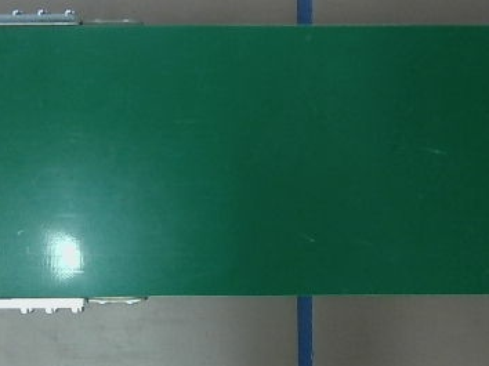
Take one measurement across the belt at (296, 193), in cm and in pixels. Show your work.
True span: about 14.7 cm
Opposite edges: (296, 26), (296, 294)
Span in the image = 294 - 26 = 268 px
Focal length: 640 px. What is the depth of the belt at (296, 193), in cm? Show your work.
Depth = focal length * true span / span in the image = 640 * 14.7 / 268 = 35.1 cm
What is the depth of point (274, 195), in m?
0.36
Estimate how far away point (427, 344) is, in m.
0.44
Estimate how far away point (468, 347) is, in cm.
43.7
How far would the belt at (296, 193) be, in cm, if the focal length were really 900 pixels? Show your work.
Depth = focal length * true span / span in the image = 900 * 14.7 / 268 = 49.4 cm
